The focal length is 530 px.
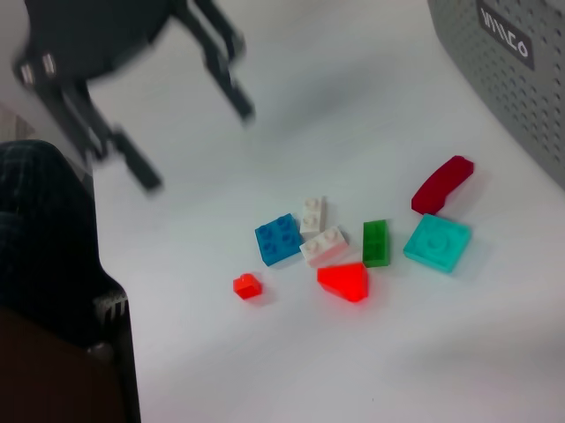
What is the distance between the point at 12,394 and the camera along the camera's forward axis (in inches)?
36.00

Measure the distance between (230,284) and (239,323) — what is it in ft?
0.115

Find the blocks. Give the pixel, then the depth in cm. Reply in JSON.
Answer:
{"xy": [343, 279], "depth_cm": 35.1}

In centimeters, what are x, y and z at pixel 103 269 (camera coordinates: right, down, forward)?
(-16.2, 4.9, 47.2)

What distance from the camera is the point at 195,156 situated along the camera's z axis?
504 millimetres

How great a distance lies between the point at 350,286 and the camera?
0.347 meters

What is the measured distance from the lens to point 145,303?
432 millimetres

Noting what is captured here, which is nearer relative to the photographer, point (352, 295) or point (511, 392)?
point (511, 392)

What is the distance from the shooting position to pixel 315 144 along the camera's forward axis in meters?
0.447

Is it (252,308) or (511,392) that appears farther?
(252,308)

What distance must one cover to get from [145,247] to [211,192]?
0.075 m

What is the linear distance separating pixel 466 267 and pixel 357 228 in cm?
8.2

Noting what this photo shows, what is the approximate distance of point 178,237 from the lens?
457 millimetres

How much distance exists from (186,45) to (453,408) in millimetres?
480

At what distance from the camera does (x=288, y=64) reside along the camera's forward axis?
51.9 centimetres

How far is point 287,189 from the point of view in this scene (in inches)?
17.12

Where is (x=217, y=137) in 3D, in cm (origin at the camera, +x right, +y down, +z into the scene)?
(-6.6, -7.2, 50.5)

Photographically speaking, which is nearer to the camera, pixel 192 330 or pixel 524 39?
pixel 524 39
